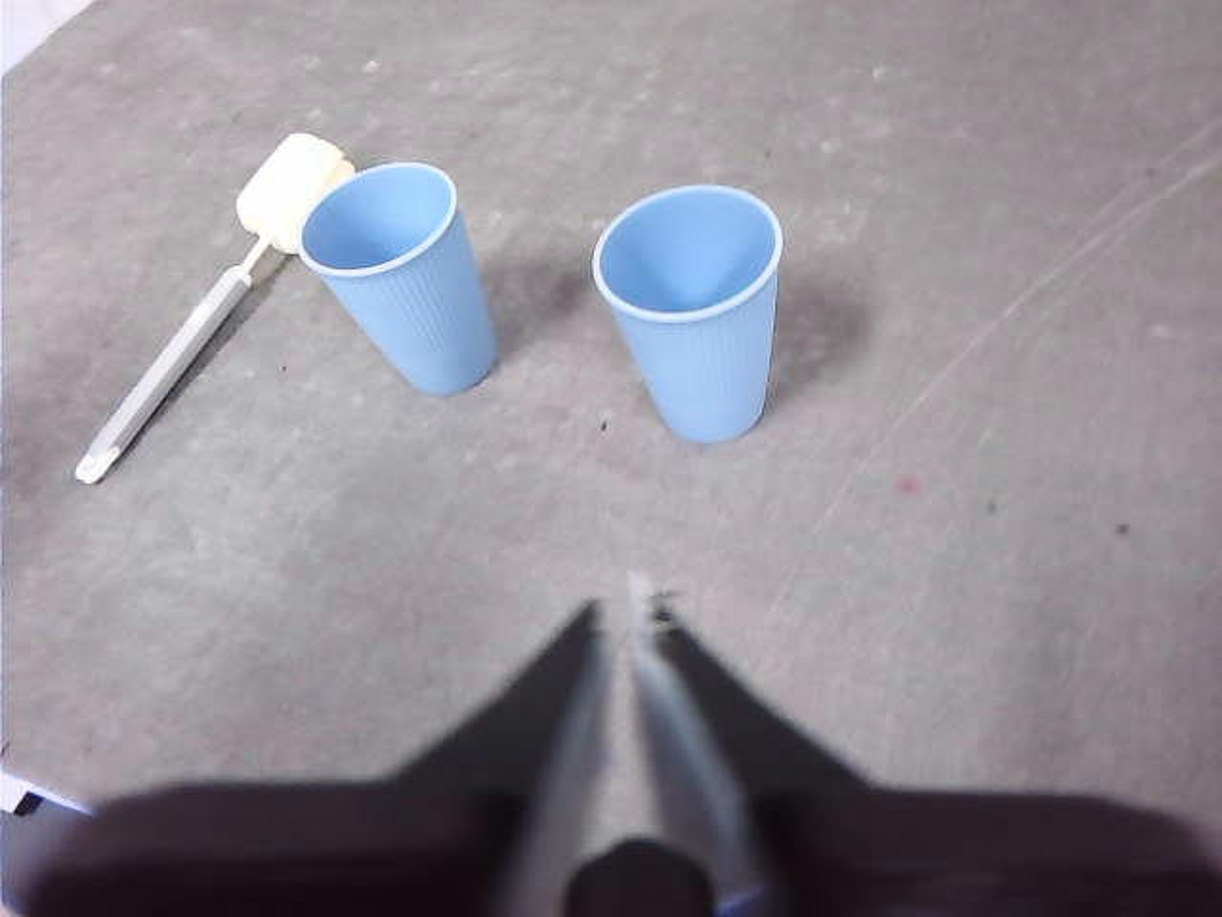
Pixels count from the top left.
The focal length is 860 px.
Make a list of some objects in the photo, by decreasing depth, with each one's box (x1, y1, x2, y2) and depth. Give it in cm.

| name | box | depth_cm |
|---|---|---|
| white sponge brush | [237, 134, 355, 254] | 58.4 |
| blue plastic cup | [300, 162, 496, 395] | 47.2 |
| blue plastic cup | [594, 185, 783, 443] | 42.9 |

